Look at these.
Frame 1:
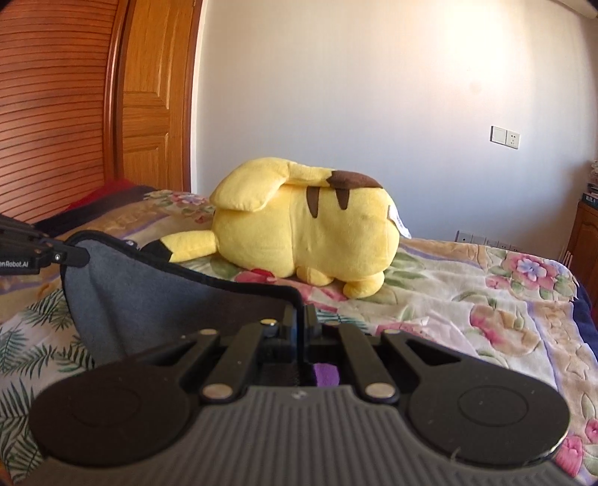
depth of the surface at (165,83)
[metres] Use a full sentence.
Relative to the camera, the surface at (165,83) sits at a depth of 1.32 m.
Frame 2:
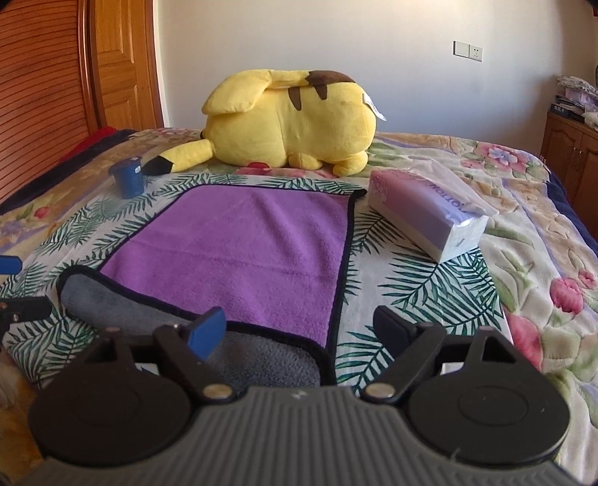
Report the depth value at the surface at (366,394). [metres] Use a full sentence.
Looking through the camera, the surface at (366,394) is about 0.06 m away.
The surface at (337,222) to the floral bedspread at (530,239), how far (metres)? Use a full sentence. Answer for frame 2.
The direct distance between the surface at (337,222) and the floral bedspread at (530,239) works out to 0.34 m.
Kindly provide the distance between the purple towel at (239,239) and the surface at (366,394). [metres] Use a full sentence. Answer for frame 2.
Measured point to point, the purple towel at (239,239) and the surface at (366,394) are 0.28 m apart.
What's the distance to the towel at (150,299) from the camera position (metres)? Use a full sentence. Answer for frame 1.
The distance from the camera to the towel at (150,299) is 0.18 m.
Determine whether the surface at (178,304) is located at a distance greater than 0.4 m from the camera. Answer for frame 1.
nope
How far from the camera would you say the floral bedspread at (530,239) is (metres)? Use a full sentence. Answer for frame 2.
The photo places the floral bedspread at (530,239) at a depth of 0.34 m.
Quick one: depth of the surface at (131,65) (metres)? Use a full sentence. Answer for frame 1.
The surface at (131,65) appears at a camera distance of 1.05 m.
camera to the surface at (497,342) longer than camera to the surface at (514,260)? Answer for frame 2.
nope
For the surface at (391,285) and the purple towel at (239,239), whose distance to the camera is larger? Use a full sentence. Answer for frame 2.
For the surface at (391,285) versus the purple towel at (239,239), the deeper object is the purple towel at (239,239).
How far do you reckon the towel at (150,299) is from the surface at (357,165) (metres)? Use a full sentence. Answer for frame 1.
The towel at (150,299) and the surface at (357,165) sit about 1.36 m from each other.
